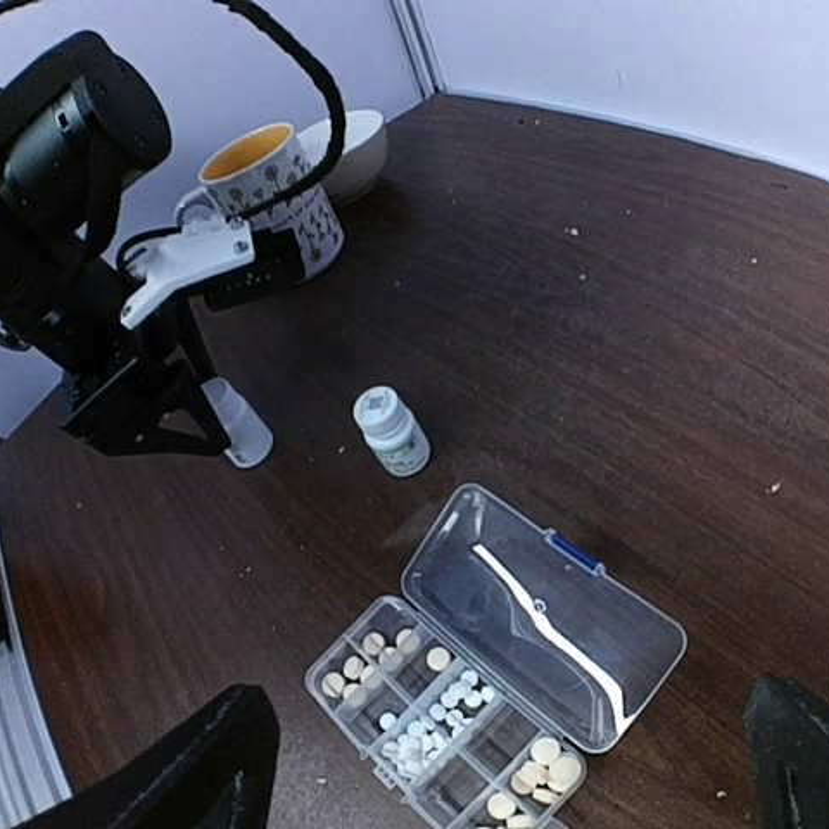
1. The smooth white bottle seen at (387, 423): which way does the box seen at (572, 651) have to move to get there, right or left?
Left.
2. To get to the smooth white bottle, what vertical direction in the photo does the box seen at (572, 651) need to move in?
Up.
